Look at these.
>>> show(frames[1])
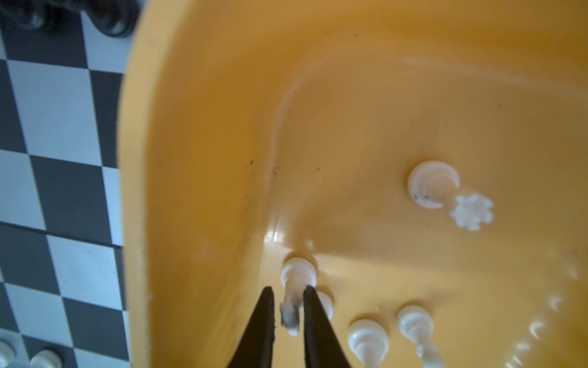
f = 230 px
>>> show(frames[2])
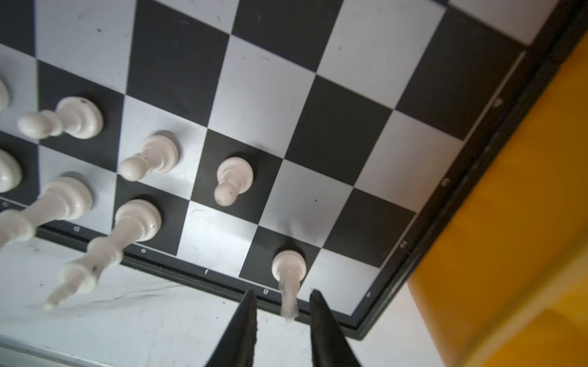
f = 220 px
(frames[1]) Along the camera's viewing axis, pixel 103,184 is 0.096 m out.
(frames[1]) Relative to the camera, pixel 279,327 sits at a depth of 0.132 m.
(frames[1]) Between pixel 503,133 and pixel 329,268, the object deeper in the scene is pixel 329,268.
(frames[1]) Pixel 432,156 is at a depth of 0.093 m.
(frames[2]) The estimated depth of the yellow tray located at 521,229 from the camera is 0.085 m.
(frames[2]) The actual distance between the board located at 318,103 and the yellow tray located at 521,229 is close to 0.086 m.
